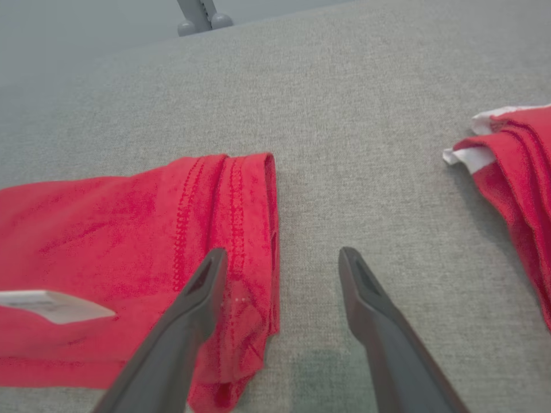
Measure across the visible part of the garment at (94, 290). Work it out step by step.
Actual span ≈ 10.8 cm
Endpoints: (94, 178), (94, 388)
Apparent span = 388 − 178 = 210 px
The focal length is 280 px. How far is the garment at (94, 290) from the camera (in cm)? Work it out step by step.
Depth = focal length × actual span / apparent span = 280 × 10.8 / 210 = 14.4 cm
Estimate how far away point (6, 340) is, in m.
0.122
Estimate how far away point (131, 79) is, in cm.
23.7
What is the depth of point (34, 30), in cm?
54.1
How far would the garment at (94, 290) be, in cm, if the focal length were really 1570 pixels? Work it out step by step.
Depth = focal length × actual span / apparent span = 1570 × 10.8 / 210 = 80.7 cm
